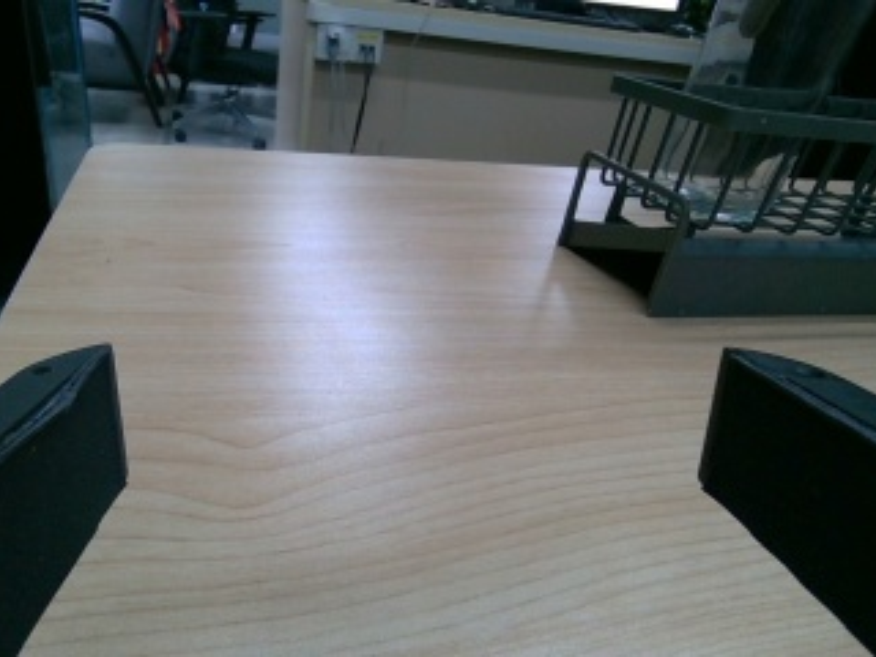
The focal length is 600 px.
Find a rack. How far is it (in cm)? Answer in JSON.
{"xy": [828, 253], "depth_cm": 30.8}
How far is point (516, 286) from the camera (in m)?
0.318
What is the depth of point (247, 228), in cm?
34.7
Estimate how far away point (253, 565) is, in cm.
15.5
